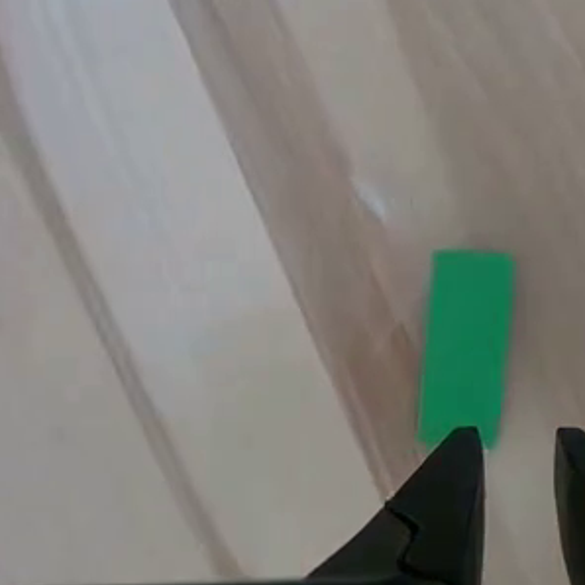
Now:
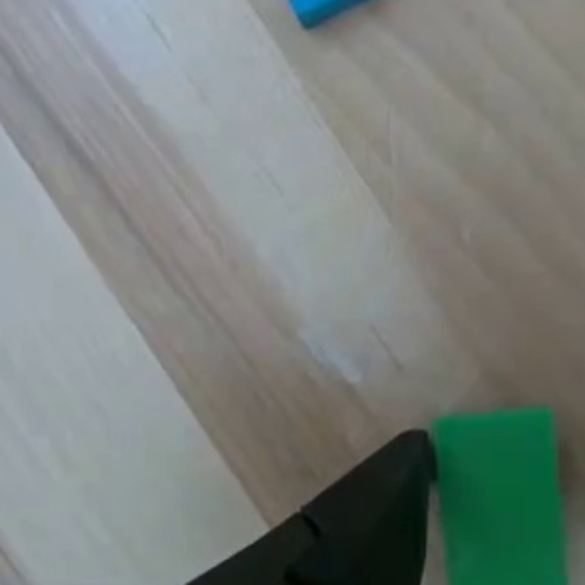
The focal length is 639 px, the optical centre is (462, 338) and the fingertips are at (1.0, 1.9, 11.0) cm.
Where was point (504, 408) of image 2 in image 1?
[480, 251]
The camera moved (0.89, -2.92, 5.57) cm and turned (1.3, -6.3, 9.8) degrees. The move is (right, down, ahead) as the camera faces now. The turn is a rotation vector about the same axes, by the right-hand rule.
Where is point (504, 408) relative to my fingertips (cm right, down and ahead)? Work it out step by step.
Match in image 1: (480, 251)
Lens distortion: small
Corrected for the turn = (480, 251) rotated by (-1.3, 6.3, -9.8) degrees = (536, 257)
Shift in y = 257 - 408 = -151 px
Pixels from centre = 257 - 338 = -81 px
Depth = (focal length · move down - pixels from centre · move ahead) / shift = (639 · (-2.92) - (-81) · 5.57) / (-151) = (-1865.88 - (-451.17)) / (-151) = -1414.71 / (-151) = 9.4 cm
Right of the camera = (x - centre x) · depth / focal length = (504 - 462) · 9.4 / 639 = 0.6 cm
Down from the camera = (y - centre y) · depth / focal length = (408 - 338) · 9.4 / 639 = 1.0 cm
From the fingertips = (right, down, depth) - fingertips = (0.6, 1.0, 9.4) - (1.0, 1.9, 11.0) = (-0.4, -0.9, -1.6) cm
Between the fingers? maybe
